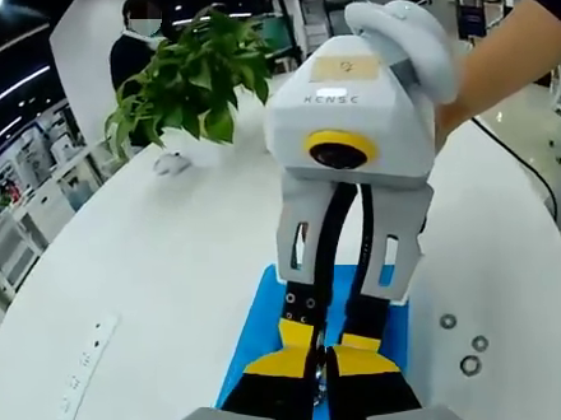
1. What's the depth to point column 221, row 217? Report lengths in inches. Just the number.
17
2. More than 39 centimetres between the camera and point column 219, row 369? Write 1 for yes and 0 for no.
0
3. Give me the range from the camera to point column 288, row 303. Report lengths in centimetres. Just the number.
15
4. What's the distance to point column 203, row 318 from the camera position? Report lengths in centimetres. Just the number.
28
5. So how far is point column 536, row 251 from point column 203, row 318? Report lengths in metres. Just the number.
0.39
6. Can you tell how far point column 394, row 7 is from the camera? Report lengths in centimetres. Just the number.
8
